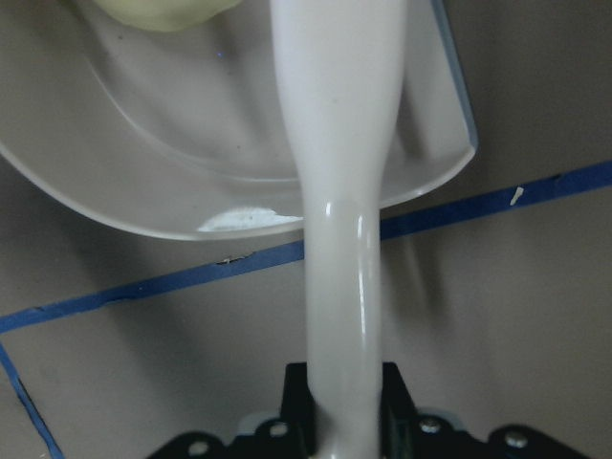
Q: Need depth of point 200,18 from the camera.
A: Close to 17.9 centimetres.
Q: I need the actual distance from point 473,187 to point 257,255, not the on-screen one.
A: approx 10.6 centimetres
Q: distance between point 420,76 and point 27,163?
A: Around 15.7 centimetres, point to point.
Q: Estimate the distance from the camera to point 257,255.
A: That's 22.3 centimetres.
Q: Determine whether point 342,118 or point 473,187 is closer to the camera.
A: The nearer one is point 342,118.
Q: what is distance between point 200,18 and point 342,118
A: I get 9.6 centimetres.
